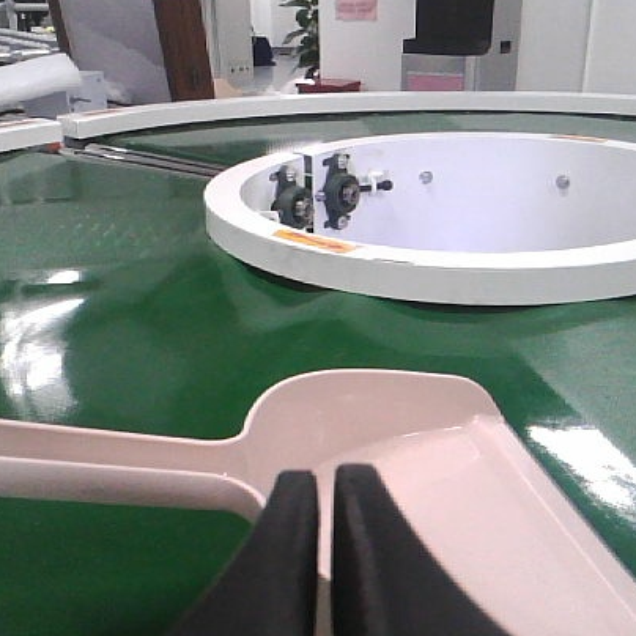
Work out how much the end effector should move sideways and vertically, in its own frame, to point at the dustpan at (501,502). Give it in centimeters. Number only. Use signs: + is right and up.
9.4, -15.2
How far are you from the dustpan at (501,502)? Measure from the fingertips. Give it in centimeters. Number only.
28.8
